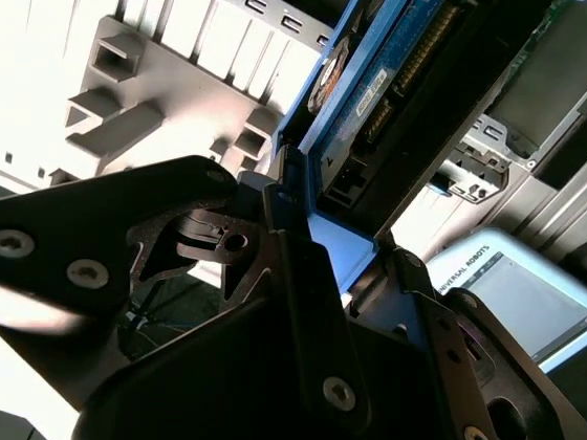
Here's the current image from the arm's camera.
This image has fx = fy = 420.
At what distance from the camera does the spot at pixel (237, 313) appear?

81 mm

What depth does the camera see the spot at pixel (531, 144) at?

266 mm

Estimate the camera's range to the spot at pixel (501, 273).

463 mm

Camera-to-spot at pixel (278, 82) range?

417 mm

